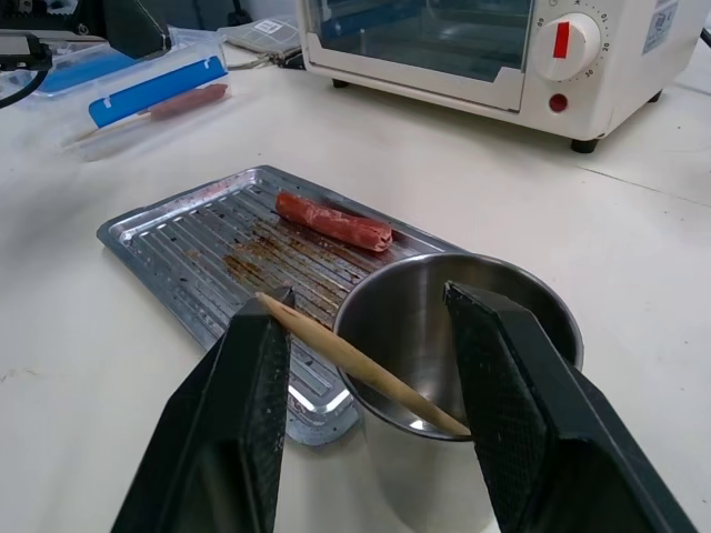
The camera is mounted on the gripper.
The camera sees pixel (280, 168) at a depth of 38 cm.
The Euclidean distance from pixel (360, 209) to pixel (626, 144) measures 23 cm.
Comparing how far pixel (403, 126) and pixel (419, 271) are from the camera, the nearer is pixel (419, 271).
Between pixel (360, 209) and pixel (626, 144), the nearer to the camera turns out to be pixel (360, 209).
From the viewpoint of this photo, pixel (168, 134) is 48 cm away.
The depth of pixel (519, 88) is 33 cm.
